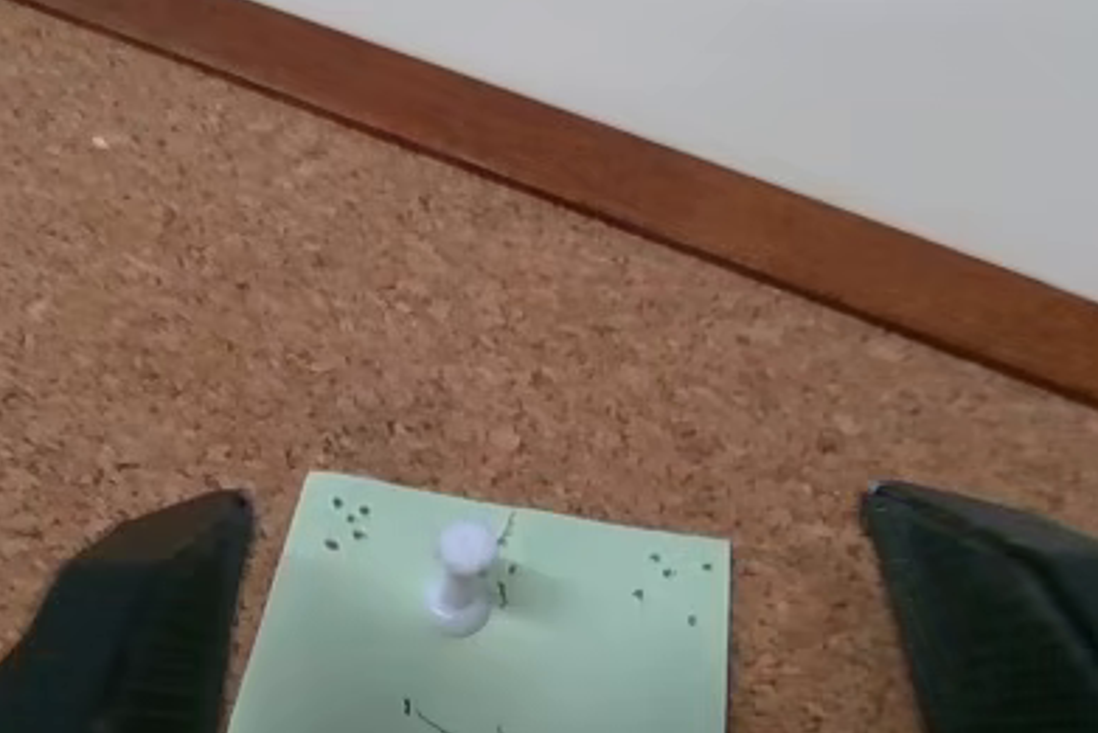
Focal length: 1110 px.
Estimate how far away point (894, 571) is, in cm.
10.3
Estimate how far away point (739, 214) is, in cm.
15.8
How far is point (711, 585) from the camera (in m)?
0.124
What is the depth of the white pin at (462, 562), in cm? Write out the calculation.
Actual size: about 1.3 cm
Endpoints: (455, 636), (466, 521)
Apparent size = sqrt((466 - 455)^2 + (636 - 521)^2) = 116 px
Distance = focal length * actual size / apparent size = 1110 * 1.3 / 116 = 12.4 cm
